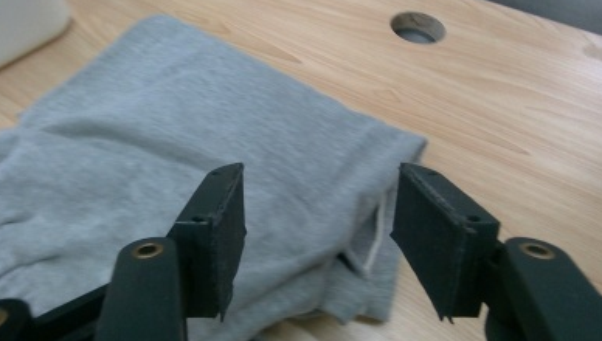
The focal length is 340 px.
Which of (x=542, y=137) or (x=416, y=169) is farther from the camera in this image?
(x=542, y=137)

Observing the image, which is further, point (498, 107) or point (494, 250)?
point (498, 107)

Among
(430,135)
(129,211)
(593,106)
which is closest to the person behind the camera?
(129,211)

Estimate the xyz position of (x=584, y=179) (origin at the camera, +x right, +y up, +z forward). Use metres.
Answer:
(0.183, -0.005, 0.221)

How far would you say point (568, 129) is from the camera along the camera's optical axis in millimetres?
245

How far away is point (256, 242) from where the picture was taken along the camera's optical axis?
0.133m

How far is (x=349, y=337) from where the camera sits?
162 mm

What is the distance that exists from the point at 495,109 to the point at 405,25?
0.399 feet

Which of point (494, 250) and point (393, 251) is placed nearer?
point (494, 250)

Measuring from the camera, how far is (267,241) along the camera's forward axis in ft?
0.439

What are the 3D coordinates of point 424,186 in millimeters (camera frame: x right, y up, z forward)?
(32, -4, 89)

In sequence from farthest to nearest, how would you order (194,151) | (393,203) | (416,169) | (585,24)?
(585,24) > (393,203) > (194,151) > (416,169)

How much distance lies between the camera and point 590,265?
0.189m

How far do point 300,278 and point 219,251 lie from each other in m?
0.065

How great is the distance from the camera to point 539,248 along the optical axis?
2.62 inches

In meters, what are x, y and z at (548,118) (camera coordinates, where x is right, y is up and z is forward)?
(0.182, 0.038, 0.250)

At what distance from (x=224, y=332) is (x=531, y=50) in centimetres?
33.1

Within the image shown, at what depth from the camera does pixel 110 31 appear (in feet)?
0.925

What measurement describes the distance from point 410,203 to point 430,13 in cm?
29.3

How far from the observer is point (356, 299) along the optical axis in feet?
0.472

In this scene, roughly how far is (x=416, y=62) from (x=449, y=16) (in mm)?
83

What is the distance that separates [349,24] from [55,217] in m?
0.269

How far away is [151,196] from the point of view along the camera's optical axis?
14.0 cm
